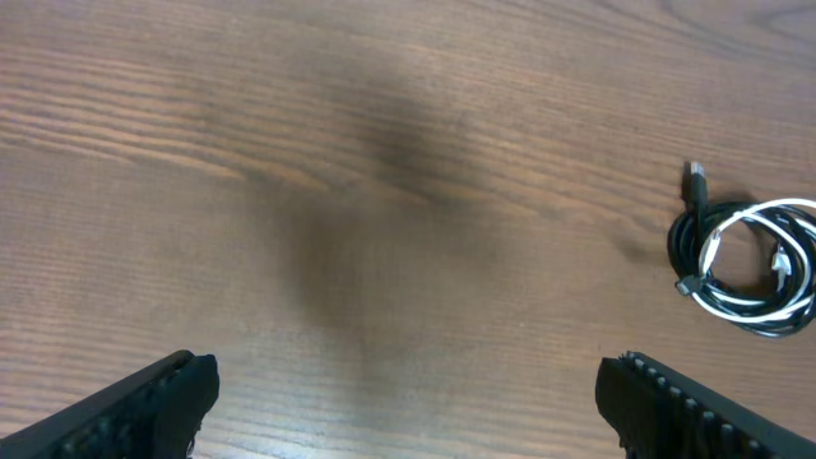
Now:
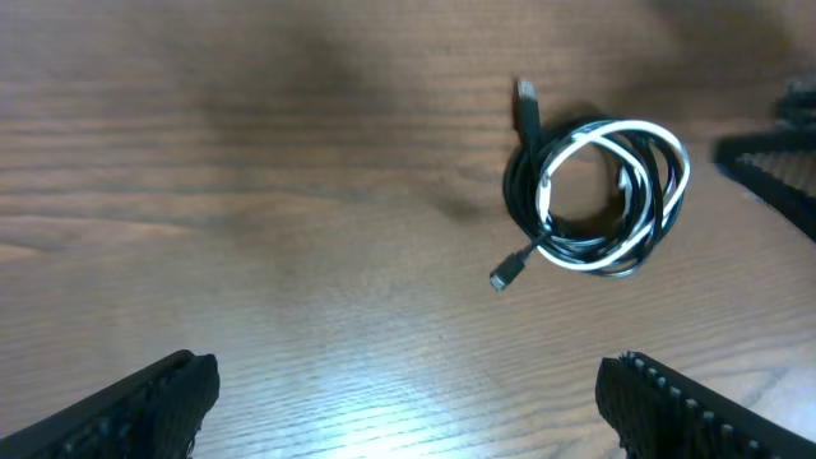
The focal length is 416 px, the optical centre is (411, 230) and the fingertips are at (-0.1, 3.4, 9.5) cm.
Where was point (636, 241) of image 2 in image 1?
[792, 311]
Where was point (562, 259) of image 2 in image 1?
[717, 308]
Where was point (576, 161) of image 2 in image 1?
[734, 238]
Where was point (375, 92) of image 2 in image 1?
[577, 144]
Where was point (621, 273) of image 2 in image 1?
[773, 334]
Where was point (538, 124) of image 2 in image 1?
[706, 197]
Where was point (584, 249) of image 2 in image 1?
[739, 306]
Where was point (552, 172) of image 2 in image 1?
[718, 234]
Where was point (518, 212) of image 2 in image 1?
[680, 262]
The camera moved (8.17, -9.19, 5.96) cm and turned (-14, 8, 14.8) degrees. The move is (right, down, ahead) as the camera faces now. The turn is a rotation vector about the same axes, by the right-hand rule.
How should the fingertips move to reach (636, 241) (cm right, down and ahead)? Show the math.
Match in image 1: (792, 311)
Lens distortion: small
With the camera's turn undone = (792, 311) rotated by (14, -8, -14.8) degrees = (695, 123)
Parallax in y = 123 - 241 = -118 px
Pixels from centre = 123 - 230 = -107 px
Depth = (focal length · move down - pixels from centre · move ahead) / parallax = (416 · (-9.19) - (-107) · 5.96) / (-118) = (-3823.04 - (-637.72)) / (-118) = -3185.32 / (-118) = 27.0 cm
Right of the camera ≈ 14.8 cm
Down from the camera ≈ 0.7 cm
From the fingertips = (right, down, depth) - fingertips = (14.8, 0.7, 27.0) - (-0.1, 3.4, 9.5) = (14.9, -2.7, 17.5) cm
Would the fingertips close on that exact spot? no
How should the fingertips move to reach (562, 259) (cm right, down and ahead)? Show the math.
Match in image 1: (717, 308)
Lens distortion: small
With the camera's turn undone = (717, 308) rotated by (14, -8, -14.8) degrees = (633, 137)
Parallax in y = 137 - 259 = -122 px
Pixels from centre = 137 - 230 = -93 px
Depth = (focal length · move down - pixels from centre · move ahead) / parallax = (416 · (-9.19) - (-93) · 5.96) / (-122) = (-3823.04 - (-554.28)) / (-122) = -3268.76 / (-122) = 26.8 cm
Right of the camera = (x - centre x) · depth / focal length = (562 - 411) · 26.8 / 416 = 9.7 cm
Down from the camera = (y - centre y) · depth / focal length = (259 - 230) · 26.8 / 416 = 1.9 cm
From the fingertips = (right, down, depth) - fingertips = (9.7, 1.9, 26.8) - (-0.1, 3.4, 9.5) = (9.8, -1.5, 17.3) cm
Would the fingertips close on that exact spot? no
